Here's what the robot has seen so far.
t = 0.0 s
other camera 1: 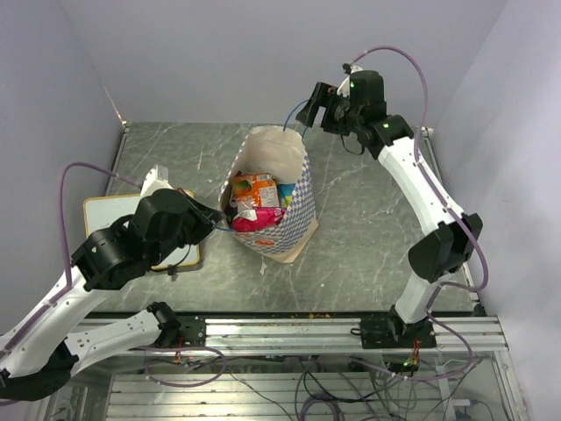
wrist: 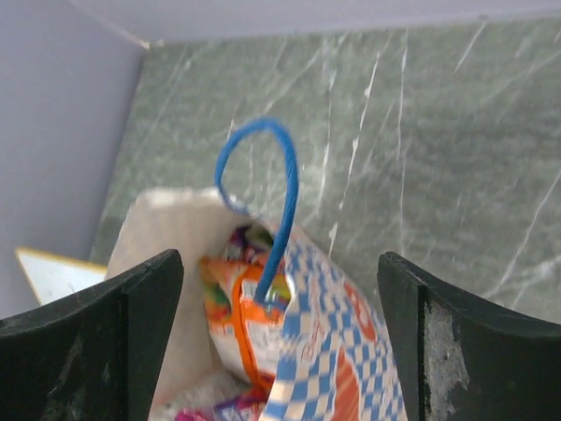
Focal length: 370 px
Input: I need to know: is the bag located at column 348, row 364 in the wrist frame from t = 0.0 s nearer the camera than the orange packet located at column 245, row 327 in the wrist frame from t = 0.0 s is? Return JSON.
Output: {"value": true}
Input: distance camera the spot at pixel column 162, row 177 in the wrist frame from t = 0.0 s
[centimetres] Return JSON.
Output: {"value_cm": 67.1}
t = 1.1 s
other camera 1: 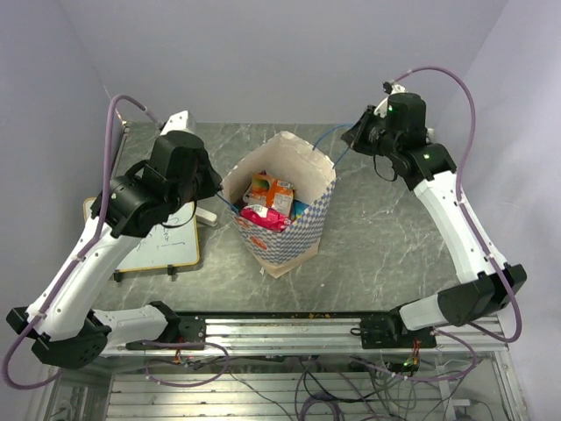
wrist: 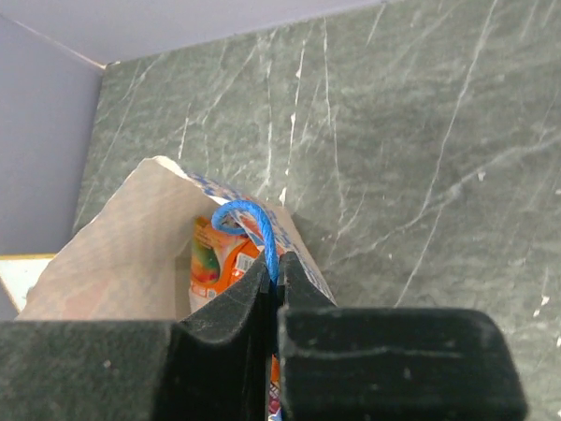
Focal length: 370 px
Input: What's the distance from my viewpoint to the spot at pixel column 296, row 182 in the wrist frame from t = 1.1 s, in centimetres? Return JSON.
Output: {"value_cm": 53.5}
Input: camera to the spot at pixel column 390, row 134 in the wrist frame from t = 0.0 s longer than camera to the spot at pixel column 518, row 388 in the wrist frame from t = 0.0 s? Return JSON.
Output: {"value": true}
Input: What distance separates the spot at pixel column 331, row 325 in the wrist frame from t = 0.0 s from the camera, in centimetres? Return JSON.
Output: {"value_cm": 24.3}
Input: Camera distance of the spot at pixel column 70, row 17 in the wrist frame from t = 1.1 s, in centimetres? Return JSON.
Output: {"value_cm": 67.8}
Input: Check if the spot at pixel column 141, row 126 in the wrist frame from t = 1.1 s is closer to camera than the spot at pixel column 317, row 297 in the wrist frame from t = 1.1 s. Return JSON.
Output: {"value": false}
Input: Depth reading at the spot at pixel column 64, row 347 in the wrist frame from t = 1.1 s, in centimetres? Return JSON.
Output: {"value_cm": 3.3}
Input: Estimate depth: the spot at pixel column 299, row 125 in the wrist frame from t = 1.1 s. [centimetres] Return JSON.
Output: {"value_cm": 55.1}
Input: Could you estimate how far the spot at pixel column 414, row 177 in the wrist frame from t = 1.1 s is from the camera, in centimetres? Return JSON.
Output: {"value_cm": 45.3}
